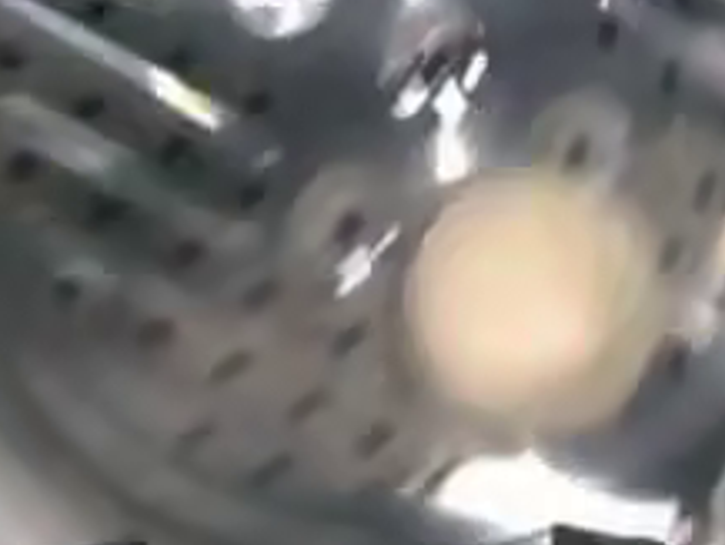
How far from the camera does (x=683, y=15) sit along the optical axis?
0.34 m

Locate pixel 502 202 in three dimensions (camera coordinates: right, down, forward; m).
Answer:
(0.038, -0.019, 0.305)

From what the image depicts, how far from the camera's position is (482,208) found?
30.6cm

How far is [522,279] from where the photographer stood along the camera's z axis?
302 millimetres

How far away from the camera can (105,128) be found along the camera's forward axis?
0.30m

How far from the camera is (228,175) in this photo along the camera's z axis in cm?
30.9

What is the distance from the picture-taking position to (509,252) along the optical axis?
0.30m

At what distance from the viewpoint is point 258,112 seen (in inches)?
12.21

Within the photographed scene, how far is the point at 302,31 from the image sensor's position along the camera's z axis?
1.019 ft

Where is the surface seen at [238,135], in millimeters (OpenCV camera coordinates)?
(-35, -38, 309)

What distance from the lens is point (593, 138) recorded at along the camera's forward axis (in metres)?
0.33
